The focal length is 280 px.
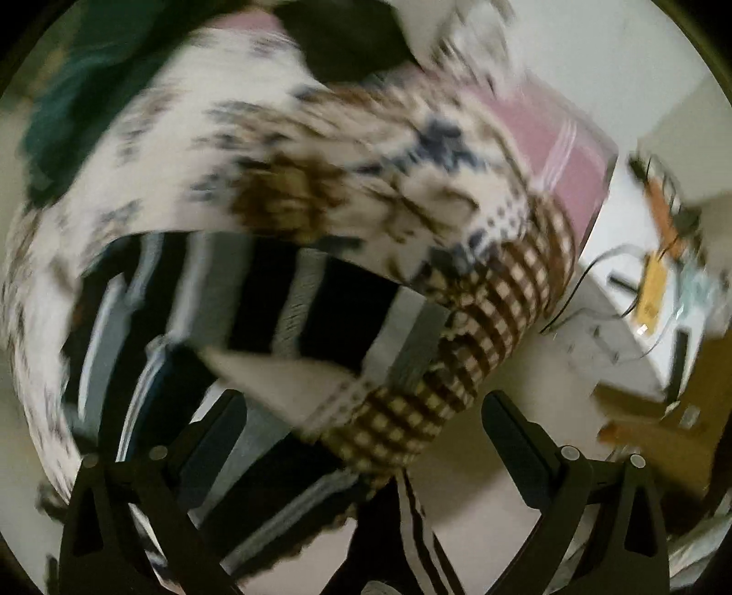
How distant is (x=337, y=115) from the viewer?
266mm

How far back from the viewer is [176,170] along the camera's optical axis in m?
0.289

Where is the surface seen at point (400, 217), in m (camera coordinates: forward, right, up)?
(0.257, 0.034, 0.090)

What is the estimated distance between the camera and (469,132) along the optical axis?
0.824 ft

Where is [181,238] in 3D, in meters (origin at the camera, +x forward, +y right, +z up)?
(0.276, -0.218, 0.089)

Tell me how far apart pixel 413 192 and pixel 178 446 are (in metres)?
0.269

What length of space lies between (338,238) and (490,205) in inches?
6.17

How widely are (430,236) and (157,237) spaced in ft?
1.088

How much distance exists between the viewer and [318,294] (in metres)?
0.257

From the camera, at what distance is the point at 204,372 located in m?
0.275

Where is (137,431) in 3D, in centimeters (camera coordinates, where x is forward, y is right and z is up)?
(27.8, -32.5, -17.0)

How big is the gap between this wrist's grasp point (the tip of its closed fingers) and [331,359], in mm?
130

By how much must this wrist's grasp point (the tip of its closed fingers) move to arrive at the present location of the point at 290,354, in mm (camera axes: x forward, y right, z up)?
(129, -71, -3)

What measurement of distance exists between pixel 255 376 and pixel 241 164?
0.241 m

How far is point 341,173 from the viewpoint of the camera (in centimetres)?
26.3

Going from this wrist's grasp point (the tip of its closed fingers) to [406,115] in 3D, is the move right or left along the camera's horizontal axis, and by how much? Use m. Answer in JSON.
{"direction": "right", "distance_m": 0.045}

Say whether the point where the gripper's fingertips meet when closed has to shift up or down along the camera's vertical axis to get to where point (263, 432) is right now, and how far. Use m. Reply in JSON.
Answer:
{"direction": "down", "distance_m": 0.088}

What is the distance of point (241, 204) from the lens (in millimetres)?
274

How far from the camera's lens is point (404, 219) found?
0.257 meters

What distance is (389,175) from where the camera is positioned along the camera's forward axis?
0.258 meters

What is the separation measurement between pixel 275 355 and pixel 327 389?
0.194ft

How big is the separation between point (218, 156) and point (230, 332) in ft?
0.730
